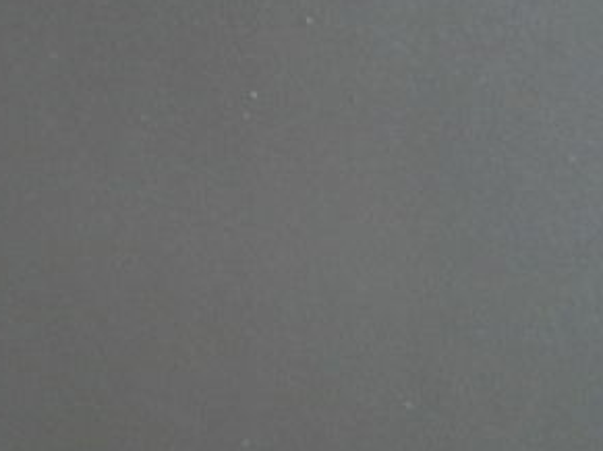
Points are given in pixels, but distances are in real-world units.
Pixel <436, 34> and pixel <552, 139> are 2.9 cm apart.
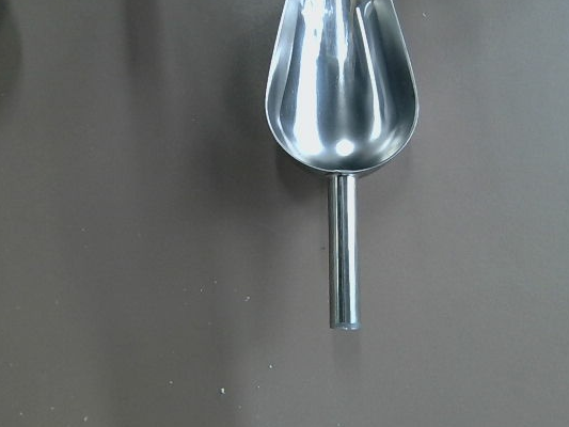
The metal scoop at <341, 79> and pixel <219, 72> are 9.0 cm apart.
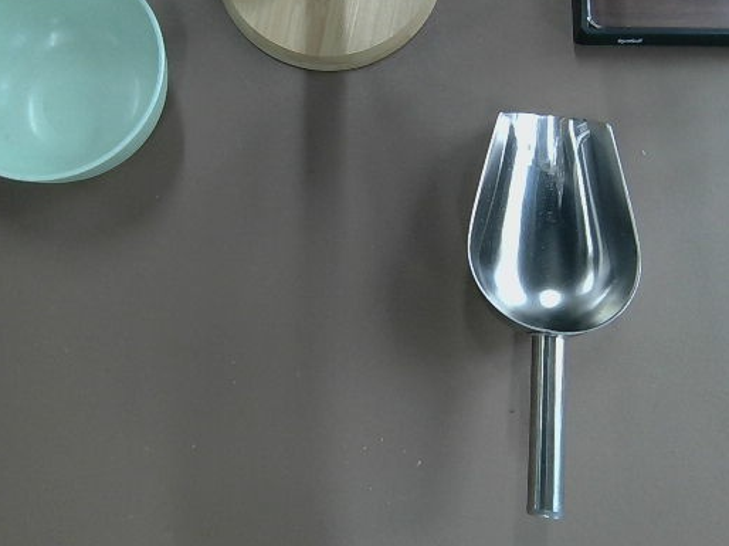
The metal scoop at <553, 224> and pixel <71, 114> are 30.8 cm apart.
